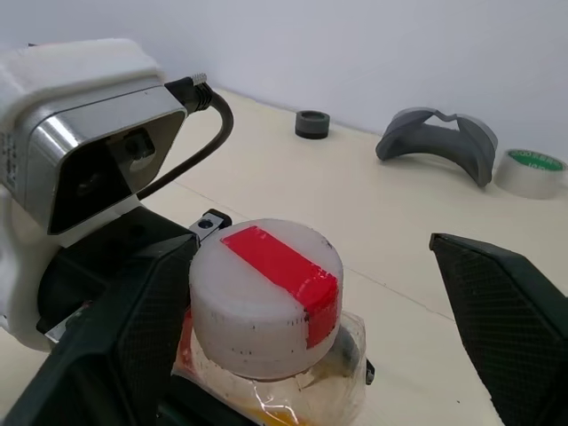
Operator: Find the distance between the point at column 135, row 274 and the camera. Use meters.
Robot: 0.070 meters
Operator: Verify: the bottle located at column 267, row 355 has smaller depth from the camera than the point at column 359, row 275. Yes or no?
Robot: yes
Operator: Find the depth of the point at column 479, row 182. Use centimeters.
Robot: 51.1 centimeters
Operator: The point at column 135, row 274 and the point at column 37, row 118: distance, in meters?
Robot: 0.046 meters
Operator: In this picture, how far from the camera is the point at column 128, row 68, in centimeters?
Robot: 10.0 centimeters
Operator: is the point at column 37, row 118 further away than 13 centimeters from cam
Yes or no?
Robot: no
